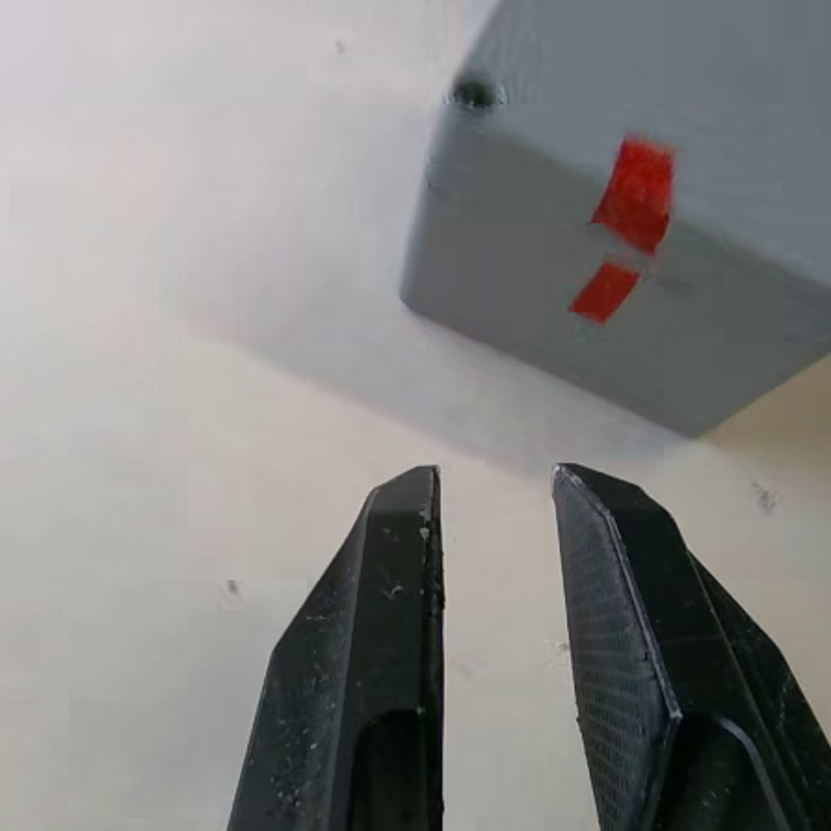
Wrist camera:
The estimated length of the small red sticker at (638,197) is 0.015 metres.
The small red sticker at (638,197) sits 0.110 metres from the camera.
